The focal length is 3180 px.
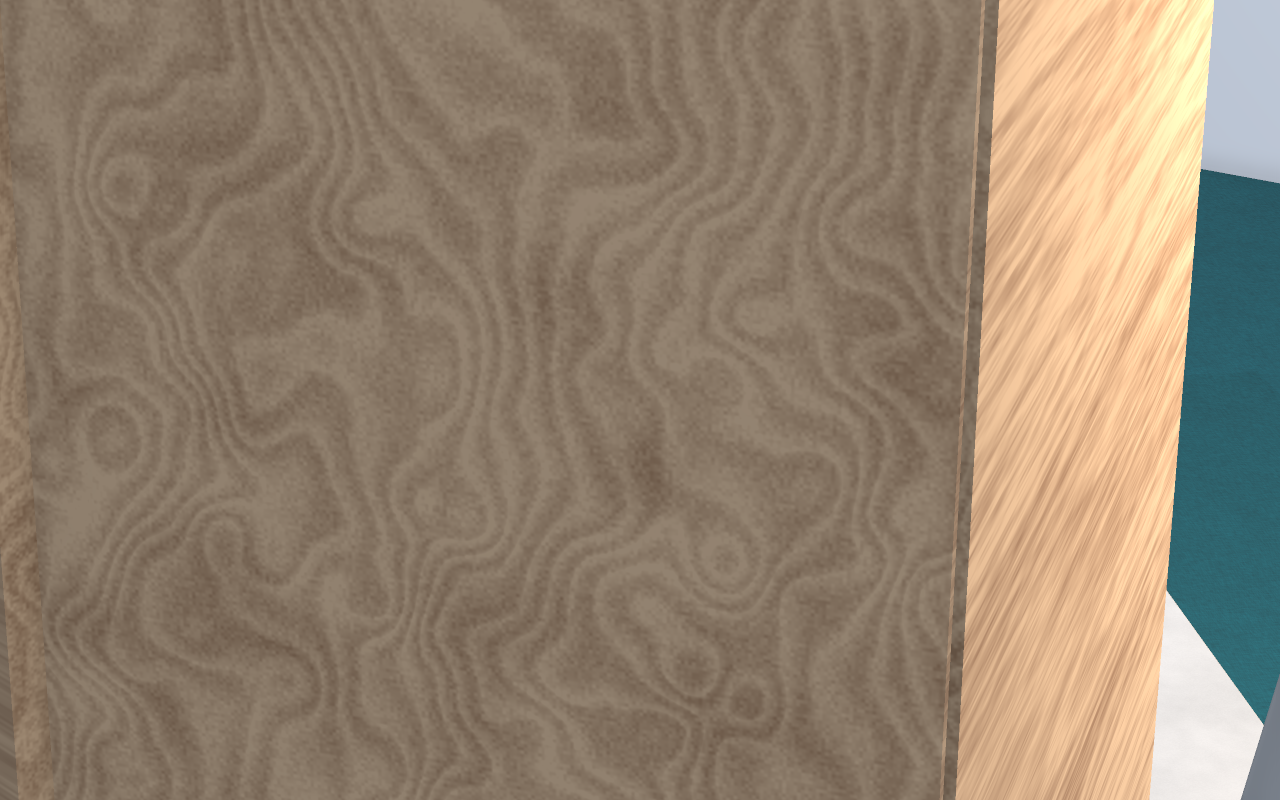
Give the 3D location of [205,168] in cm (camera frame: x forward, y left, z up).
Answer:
(86.8, 11.8, 6.3)

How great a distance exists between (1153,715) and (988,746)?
0.411 m

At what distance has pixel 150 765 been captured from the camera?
0.947 metres

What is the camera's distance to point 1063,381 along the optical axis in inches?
37.95

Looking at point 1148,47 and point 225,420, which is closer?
point 225,420

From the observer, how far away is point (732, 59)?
2.654 feet

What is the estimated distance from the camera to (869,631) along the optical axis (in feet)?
2.810

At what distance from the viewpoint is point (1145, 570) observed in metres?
1.221

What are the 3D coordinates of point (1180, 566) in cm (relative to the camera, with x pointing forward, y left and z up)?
(343.4, -58.3, -18.0)

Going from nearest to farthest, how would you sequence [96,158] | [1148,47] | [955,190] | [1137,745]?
[955,190] < [96,158] < [1148,47] < [1137,745]

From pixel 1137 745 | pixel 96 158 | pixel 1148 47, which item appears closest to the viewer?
pixel 96 158

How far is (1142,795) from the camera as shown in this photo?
4.291ft

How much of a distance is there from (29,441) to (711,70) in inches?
9.61

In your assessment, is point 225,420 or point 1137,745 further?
point 1137,745

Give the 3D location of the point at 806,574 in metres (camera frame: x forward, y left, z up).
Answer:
(0.856, -0.045, -0.047)

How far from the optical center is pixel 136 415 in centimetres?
90.4

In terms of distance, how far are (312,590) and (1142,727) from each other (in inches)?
18.89

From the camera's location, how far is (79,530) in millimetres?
924

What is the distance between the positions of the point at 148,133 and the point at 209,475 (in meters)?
0.101

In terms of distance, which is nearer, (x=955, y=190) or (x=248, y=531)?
(x=955, y=190)

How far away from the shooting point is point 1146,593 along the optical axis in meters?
1.234

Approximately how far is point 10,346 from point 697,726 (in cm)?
22.4

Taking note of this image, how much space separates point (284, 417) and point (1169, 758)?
78.2 centimetres
